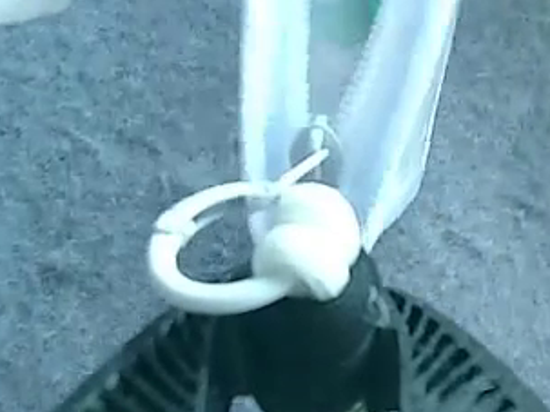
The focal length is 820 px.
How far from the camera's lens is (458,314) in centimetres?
31.6

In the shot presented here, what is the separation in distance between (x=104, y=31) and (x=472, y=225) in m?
0.164

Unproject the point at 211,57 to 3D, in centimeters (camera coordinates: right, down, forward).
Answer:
(-2.5, -5.9, 32.5)

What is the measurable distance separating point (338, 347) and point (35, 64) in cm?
24.9

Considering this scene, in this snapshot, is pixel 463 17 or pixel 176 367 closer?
pixel 176 367

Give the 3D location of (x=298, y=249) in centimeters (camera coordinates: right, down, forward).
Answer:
(0.3, 0.5, 9.3)

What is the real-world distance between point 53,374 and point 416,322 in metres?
0.216

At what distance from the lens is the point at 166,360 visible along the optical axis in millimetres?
100

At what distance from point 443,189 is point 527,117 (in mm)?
51

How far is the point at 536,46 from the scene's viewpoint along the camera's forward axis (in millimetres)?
344

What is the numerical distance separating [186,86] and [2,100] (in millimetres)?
66

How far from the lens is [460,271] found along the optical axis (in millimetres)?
318

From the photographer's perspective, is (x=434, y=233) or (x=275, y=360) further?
(x=434, y=233)

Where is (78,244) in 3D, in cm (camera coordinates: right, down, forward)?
(-6.9, 1.3, 30.3)

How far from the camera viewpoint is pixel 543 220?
1.070 feet

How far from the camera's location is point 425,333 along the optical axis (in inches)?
4.07

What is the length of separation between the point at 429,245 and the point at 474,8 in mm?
109

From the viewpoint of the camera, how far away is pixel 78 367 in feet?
0.970

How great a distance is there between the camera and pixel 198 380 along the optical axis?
98 millimetres

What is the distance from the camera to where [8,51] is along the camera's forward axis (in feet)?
1.045
